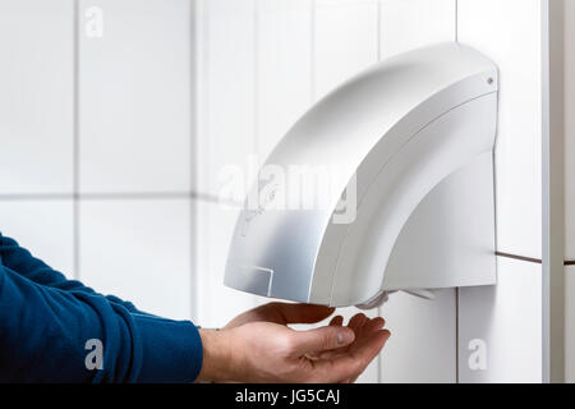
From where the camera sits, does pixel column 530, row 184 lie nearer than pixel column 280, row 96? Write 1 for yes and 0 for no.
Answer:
1
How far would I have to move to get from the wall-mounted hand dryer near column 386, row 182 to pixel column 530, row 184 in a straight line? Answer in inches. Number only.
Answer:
5.0
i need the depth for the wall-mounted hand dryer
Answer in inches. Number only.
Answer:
37.8
